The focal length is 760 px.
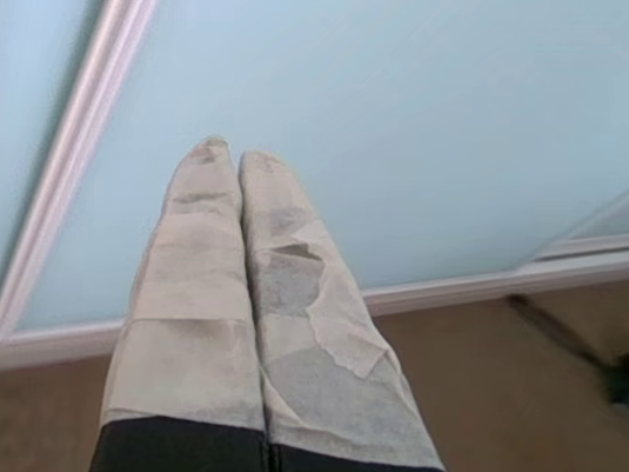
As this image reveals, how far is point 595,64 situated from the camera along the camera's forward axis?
2.444 ft

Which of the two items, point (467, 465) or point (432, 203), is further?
point (467, 465)

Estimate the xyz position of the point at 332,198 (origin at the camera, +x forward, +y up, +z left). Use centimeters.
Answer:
(82.9, 4.1, -1.5)

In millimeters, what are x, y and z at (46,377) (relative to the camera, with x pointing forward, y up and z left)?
(965, -189, 355)

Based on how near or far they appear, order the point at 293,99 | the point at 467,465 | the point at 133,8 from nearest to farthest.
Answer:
the point at 133,8
the point at 293,99
the point at 467,465

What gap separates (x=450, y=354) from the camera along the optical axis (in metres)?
1.305

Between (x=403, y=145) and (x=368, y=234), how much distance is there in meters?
0.215

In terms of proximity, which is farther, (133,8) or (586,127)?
(586,127)

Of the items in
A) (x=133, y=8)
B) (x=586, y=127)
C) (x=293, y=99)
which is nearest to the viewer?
(x=133, y=8)

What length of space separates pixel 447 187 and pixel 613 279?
0.798 m

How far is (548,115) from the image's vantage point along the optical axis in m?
0.814

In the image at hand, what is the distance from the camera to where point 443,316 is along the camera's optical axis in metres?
1.339

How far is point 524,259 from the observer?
1283 millimetres

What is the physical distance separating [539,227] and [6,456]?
78.5cm

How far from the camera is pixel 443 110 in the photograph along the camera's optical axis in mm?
730

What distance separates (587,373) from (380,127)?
86.9 centimetres

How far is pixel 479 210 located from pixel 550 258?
433 mm

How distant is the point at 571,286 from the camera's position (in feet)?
4.961

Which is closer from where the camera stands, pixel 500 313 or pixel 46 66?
pixel 46 66

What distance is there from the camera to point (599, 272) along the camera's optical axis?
152.9 centimetres

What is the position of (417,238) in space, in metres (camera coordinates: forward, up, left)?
(1.034, -0.002, -0.128)

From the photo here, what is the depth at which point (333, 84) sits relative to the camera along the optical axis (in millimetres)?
626

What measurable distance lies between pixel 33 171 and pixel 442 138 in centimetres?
40.1
